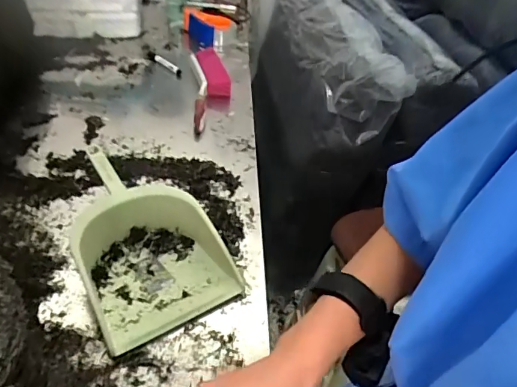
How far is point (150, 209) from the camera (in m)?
0.71
